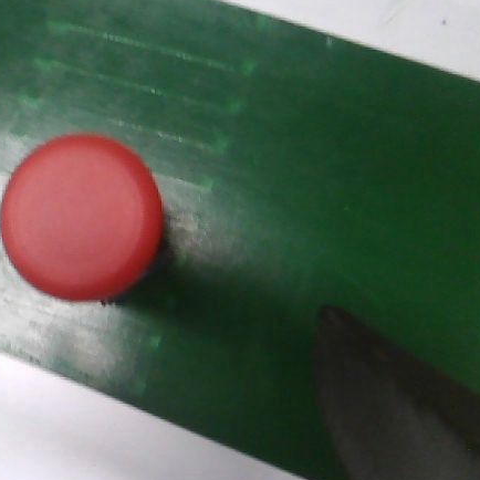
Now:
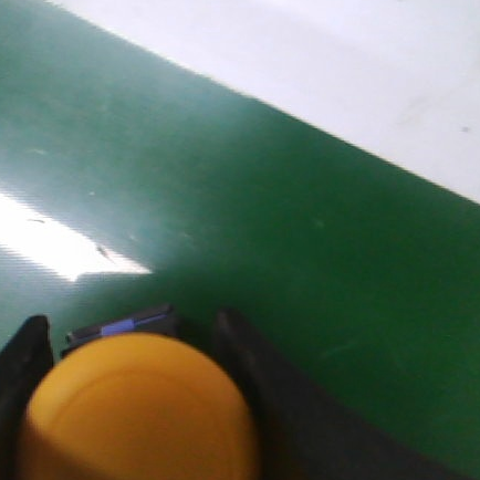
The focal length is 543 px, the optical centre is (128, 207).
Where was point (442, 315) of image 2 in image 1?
[420, 178]
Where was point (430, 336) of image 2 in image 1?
[411, 197]
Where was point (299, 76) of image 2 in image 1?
[282, 0]
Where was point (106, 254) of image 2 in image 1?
hidden
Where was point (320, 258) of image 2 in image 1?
[306, 141]
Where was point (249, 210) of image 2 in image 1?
[239, 108]
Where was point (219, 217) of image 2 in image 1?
[214, 117]
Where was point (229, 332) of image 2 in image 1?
on the gripper
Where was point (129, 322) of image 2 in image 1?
hidden
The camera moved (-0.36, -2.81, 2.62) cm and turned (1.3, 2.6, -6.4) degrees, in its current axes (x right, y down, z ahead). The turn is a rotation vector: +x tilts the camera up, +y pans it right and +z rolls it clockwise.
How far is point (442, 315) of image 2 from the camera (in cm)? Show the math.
Same point in image 1: (420, 178)
Lens distortion: small
Corrected for the turn = (420, 178) rotated by (-1.3, -2.6, 6.4) degrees = (390, 221)
Shift in y = 221 − 315 = -94 px
Pixels from centre = 221 − 207 = 14 px
Depth = (focal length × move down − pixels from centre × move ahead) ÷ shift = (543 × (-2.81) − 14 × 2.62) ÷ (-94) = (-1525.83 − 36.68) ÷ (-94) = -1562.51 ÷ (-94) = 16.6 cm
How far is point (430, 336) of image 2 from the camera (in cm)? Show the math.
Same point in image 1: (411, 197)
Lens distortion: small
Corrected for the turn = (411, 197) rotated by (-1.3, -2.6, 6.4) degrees = (379, 239)
Shift in y = 239 − 336 = -97 px
Pixels from centre = 239 − 207 = 32 px
Depth = (focal length × move down − pixels from centre × move ahead) ÷ shift = (543 × (-2.81) − 32 × 2.62) ÷ (-97) = (-1525.83 − 83.84) ÷ (-97) = -1609.67 ÷ (-97) = 16.6 cm
